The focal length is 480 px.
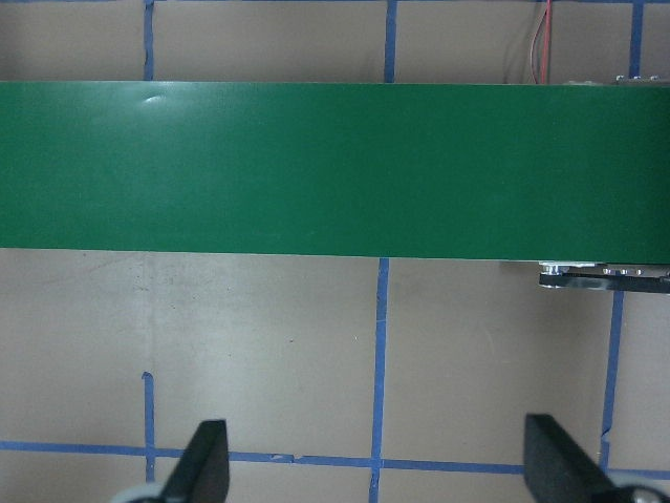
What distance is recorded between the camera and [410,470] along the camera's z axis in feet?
1.70

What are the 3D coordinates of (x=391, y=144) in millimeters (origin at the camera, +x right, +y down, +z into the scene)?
(48, -91, 411)

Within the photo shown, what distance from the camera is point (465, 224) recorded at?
0.41m

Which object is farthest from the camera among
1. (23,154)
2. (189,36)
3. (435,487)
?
(435,487)

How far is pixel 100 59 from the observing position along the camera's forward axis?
1.611 ft

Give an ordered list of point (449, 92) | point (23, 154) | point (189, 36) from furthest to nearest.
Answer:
point (189, 36) → point (23, 154) → point (449, 92)

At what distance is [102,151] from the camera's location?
0.43m

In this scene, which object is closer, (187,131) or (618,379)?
(187,131)

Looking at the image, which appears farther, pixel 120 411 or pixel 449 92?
pixel 120 411

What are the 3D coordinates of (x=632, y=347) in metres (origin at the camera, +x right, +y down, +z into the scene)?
(0.304, 0.097, 0.490)

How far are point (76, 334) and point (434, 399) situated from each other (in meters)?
0.39

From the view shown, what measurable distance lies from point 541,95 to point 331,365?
32.5 cm

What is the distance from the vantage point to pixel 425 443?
1.686ft

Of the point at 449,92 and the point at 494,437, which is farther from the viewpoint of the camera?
the point at 494,437

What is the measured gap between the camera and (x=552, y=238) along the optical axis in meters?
0.41

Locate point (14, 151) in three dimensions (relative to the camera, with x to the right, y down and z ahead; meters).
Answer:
(-0.288, -0.090, 0.436)

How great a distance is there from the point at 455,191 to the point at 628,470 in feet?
1.18

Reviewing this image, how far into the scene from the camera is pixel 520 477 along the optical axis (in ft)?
1.68

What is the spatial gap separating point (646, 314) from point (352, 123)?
1.161 feet

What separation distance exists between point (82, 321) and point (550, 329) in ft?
1.61

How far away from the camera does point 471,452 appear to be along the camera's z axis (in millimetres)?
512

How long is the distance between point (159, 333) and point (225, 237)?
0.523 ft

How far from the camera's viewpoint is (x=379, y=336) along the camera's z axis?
0.51m
